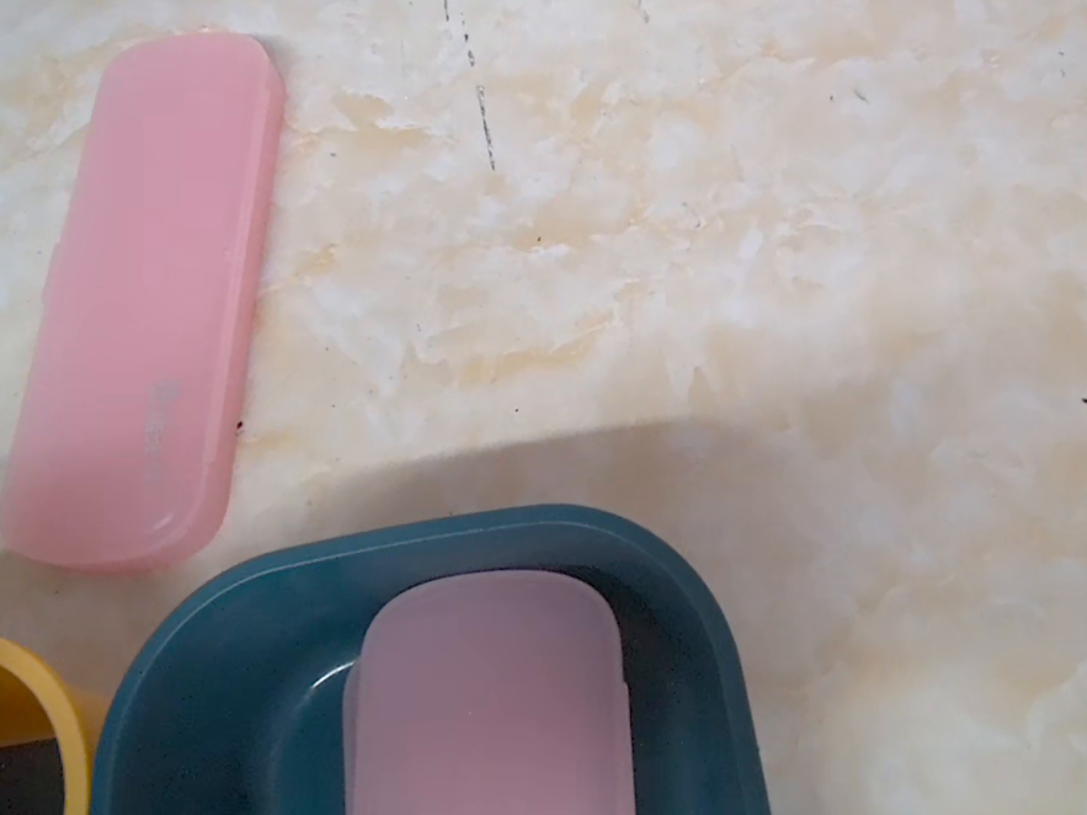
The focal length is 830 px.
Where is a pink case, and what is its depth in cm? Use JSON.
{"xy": [136, 388], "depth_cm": 31.0}
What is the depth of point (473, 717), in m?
0.237
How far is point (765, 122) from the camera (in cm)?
35.3
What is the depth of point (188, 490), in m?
0.294
